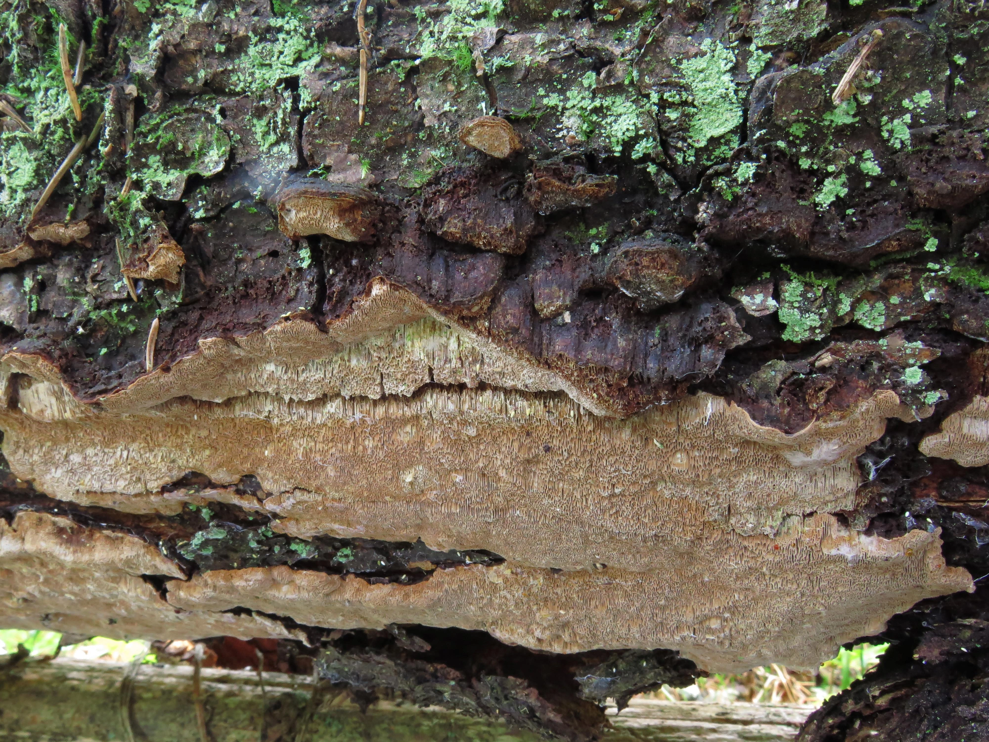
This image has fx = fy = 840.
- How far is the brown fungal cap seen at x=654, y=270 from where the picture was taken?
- 14.4 cm
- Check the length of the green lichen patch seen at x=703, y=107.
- 2.1 cm
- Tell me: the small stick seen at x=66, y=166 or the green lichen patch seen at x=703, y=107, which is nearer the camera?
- the green lichen patch
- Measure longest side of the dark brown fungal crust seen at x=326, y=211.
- 2.0 cm
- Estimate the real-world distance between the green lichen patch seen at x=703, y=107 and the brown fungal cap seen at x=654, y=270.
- 3.0 cm
